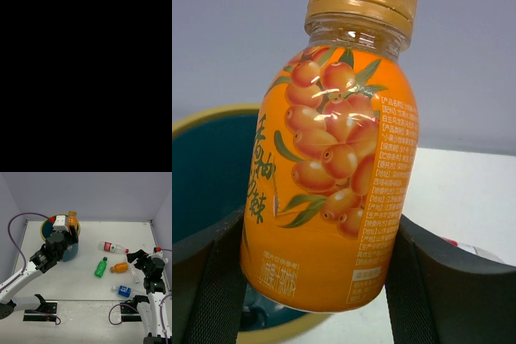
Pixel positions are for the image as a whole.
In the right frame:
Project the fingertip-to-yellow-rimmed bin @ <176, 186> vector onto the approach axis: how long is it? Round it.
0.12 m

left shift needed to align gripper with the yellow-rimmed bin @ <176, 186>?
Yes

